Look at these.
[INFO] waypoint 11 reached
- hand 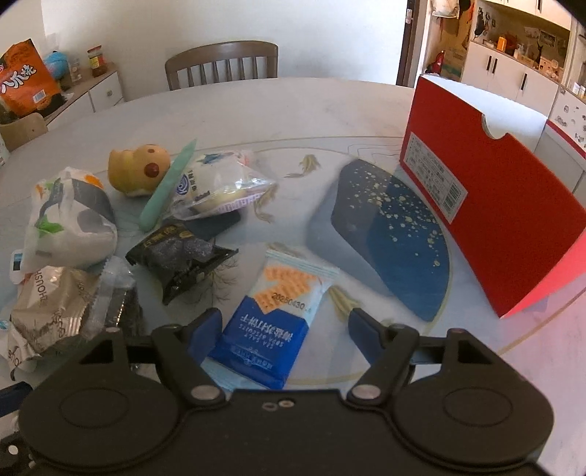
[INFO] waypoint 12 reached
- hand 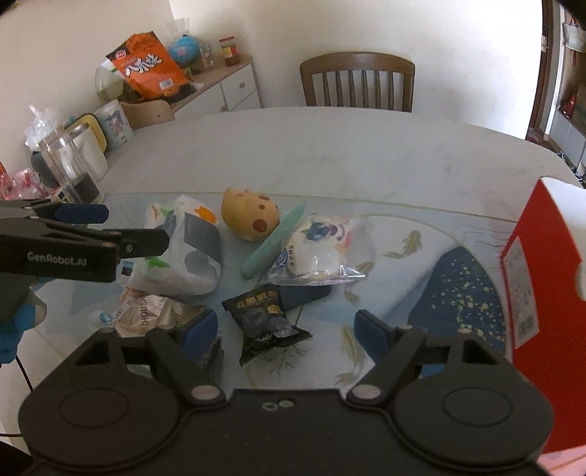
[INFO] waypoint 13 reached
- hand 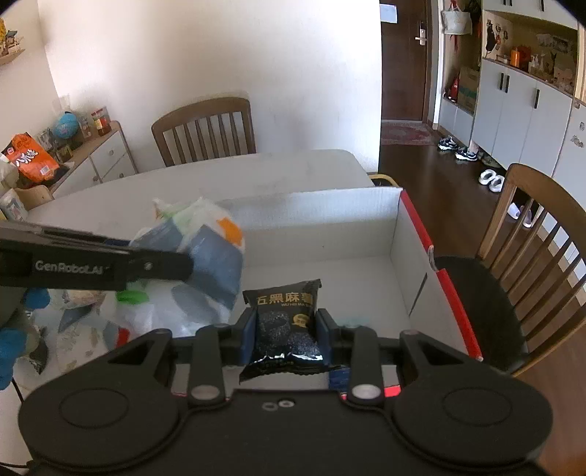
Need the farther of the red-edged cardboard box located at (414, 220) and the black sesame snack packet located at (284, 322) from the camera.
the red-edged cardboard box
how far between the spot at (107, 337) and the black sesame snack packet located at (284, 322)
32 centimeters
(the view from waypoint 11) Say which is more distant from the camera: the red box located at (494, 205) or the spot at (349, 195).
the spot at (349, 195)
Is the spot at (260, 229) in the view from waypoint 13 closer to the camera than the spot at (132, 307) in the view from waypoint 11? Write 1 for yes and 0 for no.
0
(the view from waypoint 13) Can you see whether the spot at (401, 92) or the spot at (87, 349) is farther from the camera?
the spot at (401, 92)
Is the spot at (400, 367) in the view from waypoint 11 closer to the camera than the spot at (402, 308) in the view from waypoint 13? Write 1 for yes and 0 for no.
1
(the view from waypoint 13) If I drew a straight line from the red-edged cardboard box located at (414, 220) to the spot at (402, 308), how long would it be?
11 centimeters
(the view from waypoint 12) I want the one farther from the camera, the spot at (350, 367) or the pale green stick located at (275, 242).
the pale green stick located at (275, 242)
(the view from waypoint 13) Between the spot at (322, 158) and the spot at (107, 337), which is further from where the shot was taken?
the spot at (322, 158)
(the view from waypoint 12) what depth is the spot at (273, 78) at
106 centimeters
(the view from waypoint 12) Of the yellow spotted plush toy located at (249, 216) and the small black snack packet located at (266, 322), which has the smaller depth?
the small black snack packet
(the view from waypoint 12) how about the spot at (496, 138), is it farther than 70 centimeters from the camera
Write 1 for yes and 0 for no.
0
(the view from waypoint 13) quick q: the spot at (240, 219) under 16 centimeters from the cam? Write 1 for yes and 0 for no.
0
